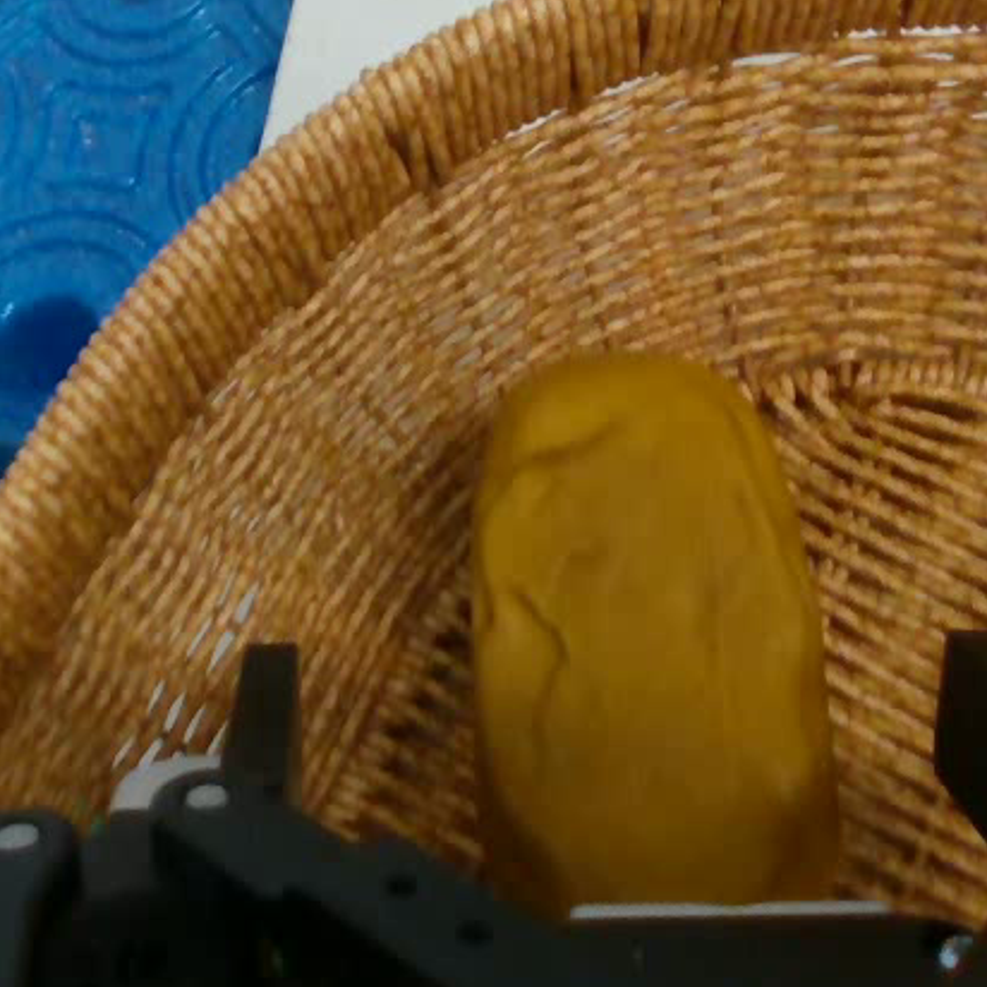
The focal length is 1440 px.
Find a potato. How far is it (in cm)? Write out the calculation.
Position in the image: (648, 626)
Endpoints: (472, 640), (823, 620)
Size in pixels = √((823 - 472)² + (640 - 620)²) = 352 px
True size ≈ 4.8 cm
Distance from the camera = focal length × true size / size in pixels = 1440 × 4.8 / 352 = 19.6 cm
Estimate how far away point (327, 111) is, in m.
0.214
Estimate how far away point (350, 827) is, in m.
0.248
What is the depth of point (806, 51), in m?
0.227
